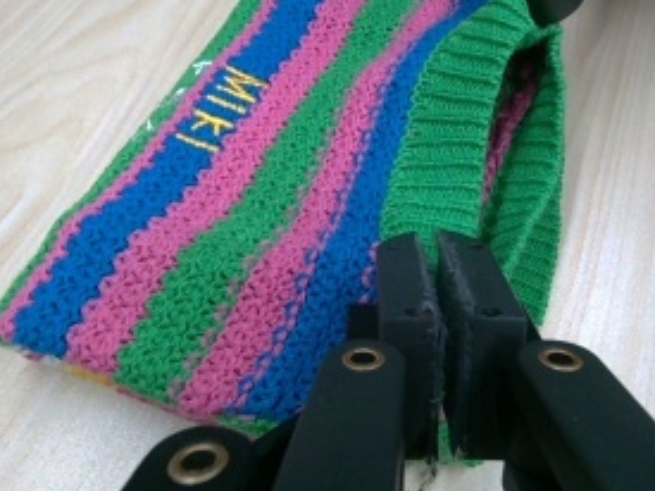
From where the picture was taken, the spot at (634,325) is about 15 cm away.
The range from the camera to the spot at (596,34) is 21 cm.
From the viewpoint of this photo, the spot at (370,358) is 7 cm away.
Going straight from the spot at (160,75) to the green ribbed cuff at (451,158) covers 13 cm.
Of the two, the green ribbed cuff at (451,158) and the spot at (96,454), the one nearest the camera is the green ribbed cuff at (451,158).
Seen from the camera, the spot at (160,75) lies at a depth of 20 cm.
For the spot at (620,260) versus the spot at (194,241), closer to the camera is the spot at (194,241).
